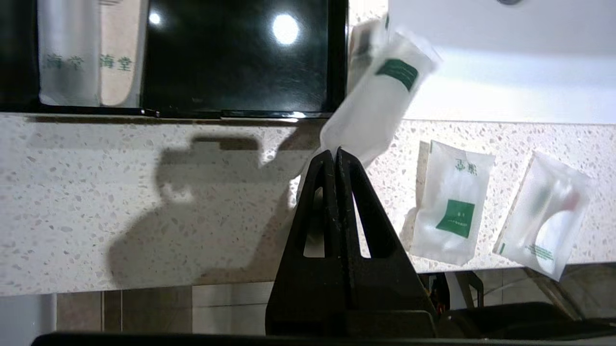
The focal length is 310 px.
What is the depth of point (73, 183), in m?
0.22
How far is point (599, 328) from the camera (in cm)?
40.3
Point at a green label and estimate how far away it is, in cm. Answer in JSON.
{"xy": [456, 220], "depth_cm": 24.8}
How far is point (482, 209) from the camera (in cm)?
25.4
